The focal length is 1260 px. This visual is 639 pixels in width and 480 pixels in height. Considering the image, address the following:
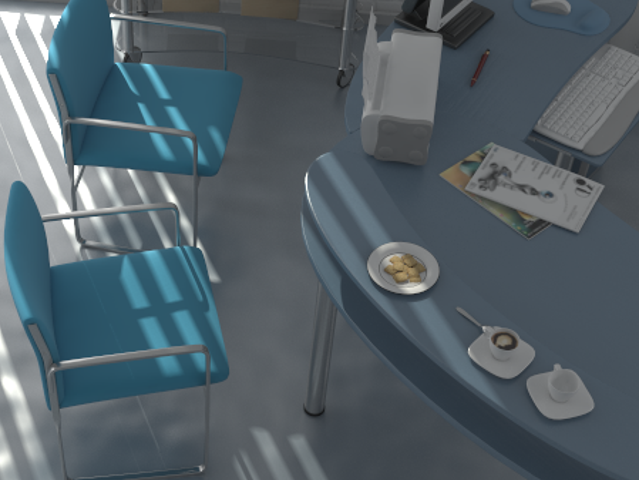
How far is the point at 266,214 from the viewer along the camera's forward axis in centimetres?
423

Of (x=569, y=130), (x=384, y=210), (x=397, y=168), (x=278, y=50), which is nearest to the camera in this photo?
(x=384, y=210)

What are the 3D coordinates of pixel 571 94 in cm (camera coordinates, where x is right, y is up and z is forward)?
(70, 40, 363)

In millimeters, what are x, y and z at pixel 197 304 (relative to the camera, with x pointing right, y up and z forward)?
(-331, -173, 3397)

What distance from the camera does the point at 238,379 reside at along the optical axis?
3.74 meters

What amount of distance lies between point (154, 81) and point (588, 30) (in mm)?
1335

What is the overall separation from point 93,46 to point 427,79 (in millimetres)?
1147

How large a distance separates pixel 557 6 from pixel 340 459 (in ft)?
4.80

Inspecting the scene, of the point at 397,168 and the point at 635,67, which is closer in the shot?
the point at 397,168

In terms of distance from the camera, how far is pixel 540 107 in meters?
3.51

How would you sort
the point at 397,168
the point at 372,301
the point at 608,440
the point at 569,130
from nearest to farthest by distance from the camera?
the point at 608,440 → the point at 372,301 → the point at 397,168 → the point at 569,130

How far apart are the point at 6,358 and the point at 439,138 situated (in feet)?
4.71

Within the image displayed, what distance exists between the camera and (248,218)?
422 centimetres

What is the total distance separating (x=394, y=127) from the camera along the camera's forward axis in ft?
10.6

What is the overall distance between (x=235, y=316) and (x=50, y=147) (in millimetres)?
1012

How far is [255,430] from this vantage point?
11.8 ft

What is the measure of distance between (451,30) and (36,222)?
1319mm

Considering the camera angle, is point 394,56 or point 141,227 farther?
point 141,227

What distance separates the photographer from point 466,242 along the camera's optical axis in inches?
123

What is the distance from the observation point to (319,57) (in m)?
4.66

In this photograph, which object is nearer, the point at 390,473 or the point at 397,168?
the point at 397,168

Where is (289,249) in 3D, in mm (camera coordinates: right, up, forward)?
(-99, -33, 4128)

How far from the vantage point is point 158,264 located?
348 centimetres
